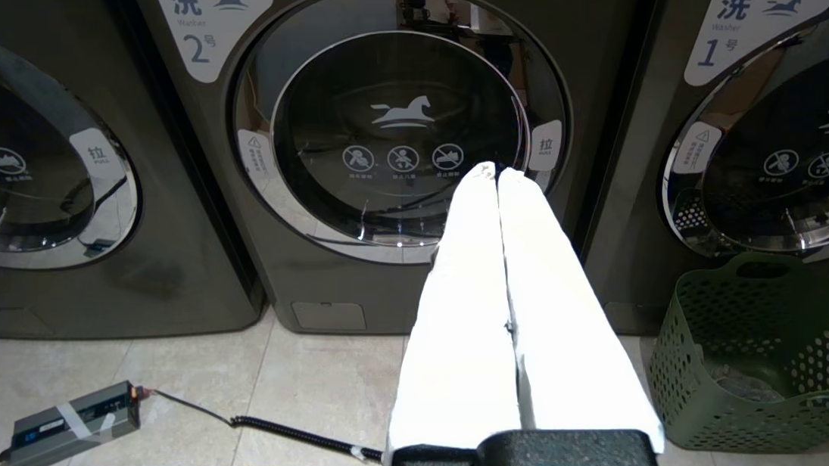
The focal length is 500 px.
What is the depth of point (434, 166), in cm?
84.1
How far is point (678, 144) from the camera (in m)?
0.791
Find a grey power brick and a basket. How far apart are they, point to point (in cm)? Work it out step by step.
Grey power brick: at (72, 427), depth ≈ 100.6 cm
Basket: at (783, 362), depth ≈ 111.9 cm
Gap in the image plane ≈ 152.4 cm
Depth gap = 111.9 - 100.6 = 11.3 cm
Total distance = √(gap in the image plane² + depth gap²) = √(152.4² + 11.3²) = 152.8 cm
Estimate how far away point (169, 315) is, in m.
1.130
